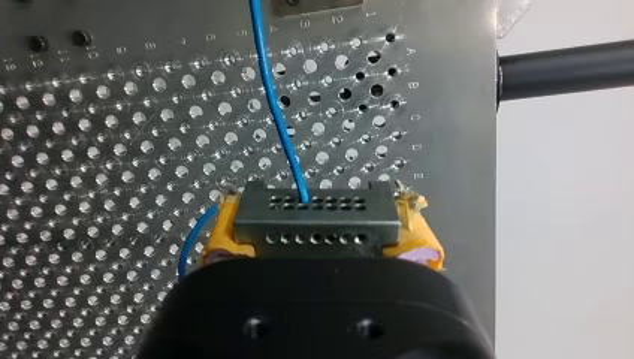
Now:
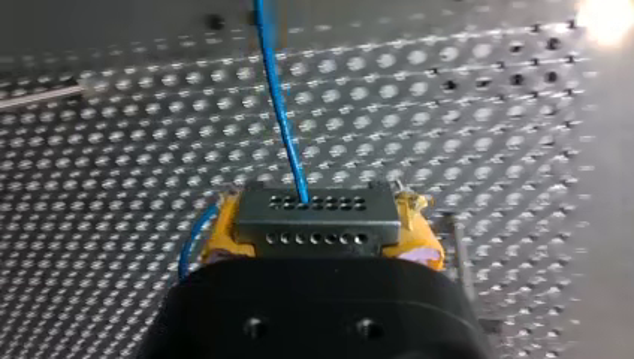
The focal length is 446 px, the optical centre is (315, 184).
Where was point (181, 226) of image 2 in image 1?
[30, 261]
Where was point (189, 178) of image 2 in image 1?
[30, 210]
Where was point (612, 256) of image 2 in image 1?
[455, 258]
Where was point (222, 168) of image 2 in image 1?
[63, 196]
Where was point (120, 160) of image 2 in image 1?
out of view
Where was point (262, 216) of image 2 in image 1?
on the gripper
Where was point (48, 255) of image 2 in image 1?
out of view
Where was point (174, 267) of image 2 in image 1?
[29, 304]
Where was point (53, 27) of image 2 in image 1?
out of view
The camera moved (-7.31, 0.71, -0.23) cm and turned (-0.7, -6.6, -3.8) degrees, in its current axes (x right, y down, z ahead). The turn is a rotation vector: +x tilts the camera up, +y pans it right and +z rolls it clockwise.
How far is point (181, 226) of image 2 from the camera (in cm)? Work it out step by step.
In image 1: (30, 261)
Lens distortion: small
With the camera's turn undone = (30, 261) rotated by (0.7, 6.6, 3.8) degrees = (94, 235)
Shift in x = 94 - 181 = -87 px
Pixels from centre = 94 - 315 = -221 px
Depth = (focal length · move right - pixels from centre · move ahead) / shift = (446 · (-7.31) - (-221) · (-0.23)) / (-87) = (-3260.26 - 50.83) / (-87) = -3311.09 / (-87) = 38.1 cm
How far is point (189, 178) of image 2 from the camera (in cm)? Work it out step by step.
In image 1: (30, 210)
Lens distortion: small
With the camera's turn undone = (30, 210) rotated by (0.7, 6.6, 3.8) degrees = (97, 187)
Shift in x = 97 - 189 = -92 px
Pixels from centre = 97 - 315 = -218 px
Depth = (focal length · move right - pixels from centre · move ahead) / shift = (446 · (-7.31) - (-218) · (-0.23)) / (-92) = (-3260.26 - 50.14) / (-92) = -3310.4 / (-92) = 36.0 cm
